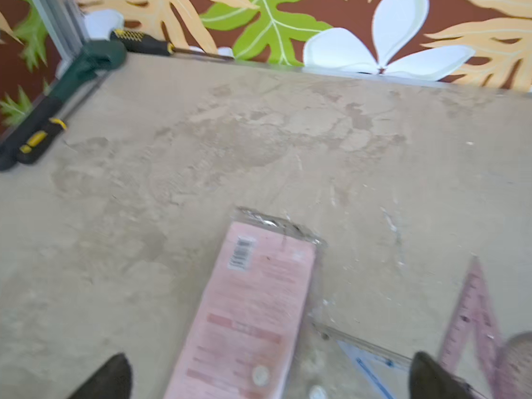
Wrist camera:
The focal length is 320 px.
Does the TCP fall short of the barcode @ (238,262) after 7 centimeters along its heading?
yes

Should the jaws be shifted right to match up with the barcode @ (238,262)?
no

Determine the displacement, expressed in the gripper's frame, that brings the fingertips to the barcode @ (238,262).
left by 2.8 centimeters, down by 8.5 centimeters, forward by 15.7 centimeters

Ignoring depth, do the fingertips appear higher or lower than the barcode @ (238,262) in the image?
lower

